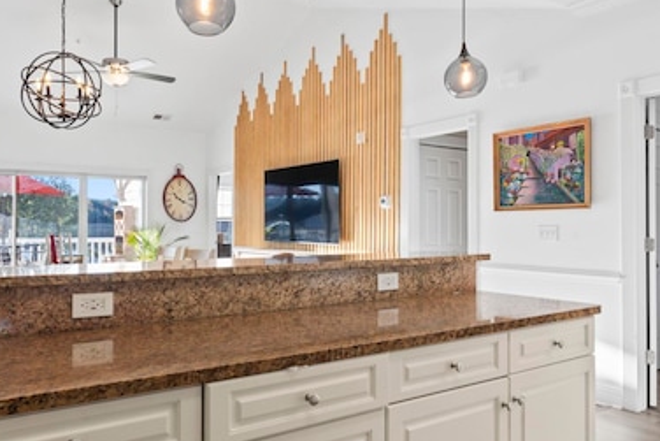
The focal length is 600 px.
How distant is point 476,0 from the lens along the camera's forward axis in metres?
4.40

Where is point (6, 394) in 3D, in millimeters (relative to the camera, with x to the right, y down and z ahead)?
(-578, 310, 1041)

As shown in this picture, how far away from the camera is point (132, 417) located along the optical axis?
117 cm

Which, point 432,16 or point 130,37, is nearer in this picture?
point 432,16

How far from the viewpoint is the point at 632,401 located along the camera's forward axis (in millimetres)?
3765

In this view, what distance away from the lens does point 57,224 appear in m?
8.04

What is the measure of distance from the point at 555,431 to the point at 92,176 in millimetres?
7507

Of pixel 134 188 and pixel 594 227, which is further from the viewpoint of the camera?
pixel 134 188

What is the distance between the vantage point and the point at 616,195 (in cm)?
389

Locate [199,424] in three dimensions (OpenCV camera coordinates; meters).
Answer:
(-0.28, 0.43, 1.25)

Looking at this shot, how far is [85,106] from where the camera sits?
4.51 meters

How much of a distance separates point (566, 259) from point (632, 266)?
44 cm

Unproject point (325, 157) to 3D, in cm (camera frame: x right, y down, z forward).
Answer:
(-5, -68, 648)

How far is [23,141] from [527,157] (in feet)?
20.8

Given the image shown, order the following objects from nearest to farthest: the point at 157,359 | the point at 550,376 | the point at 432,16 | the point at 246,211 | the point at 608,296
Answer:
the point at 157,359 → the point at 550,376 → the point at 608,296 → the point at 432,16 → the point at 246,211

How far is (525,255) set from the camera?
438cm

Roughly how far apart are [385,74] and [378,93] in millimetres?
192

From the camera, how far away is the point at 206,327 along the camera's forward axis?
5.69ft

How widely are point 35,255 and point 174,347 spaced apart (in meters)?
7.37

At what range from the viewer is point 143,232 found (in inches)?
295

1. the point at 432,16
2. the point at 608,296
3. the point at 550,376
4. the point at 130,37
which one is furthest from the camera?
the point at 130,37

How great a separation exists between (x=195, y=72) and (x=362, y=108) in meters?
2.56

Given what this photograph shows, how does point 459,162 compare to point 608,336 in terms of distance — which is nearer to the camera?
point 608,336
